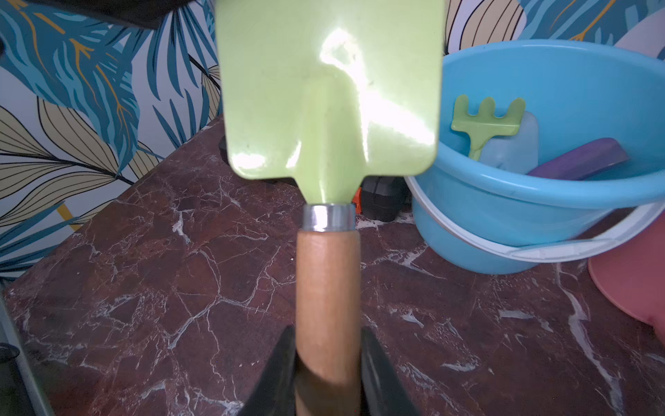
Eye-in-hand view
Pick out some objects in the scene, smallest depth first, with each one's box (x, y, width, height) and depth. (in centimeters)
blue bucket: [408, 40, 257, 234]; 21.0 cm
purple plastic toy: [527, 138, 102, 42]; 22.5 cm
black plastic object: [360, 176, 49, 46]; 31.8 cm

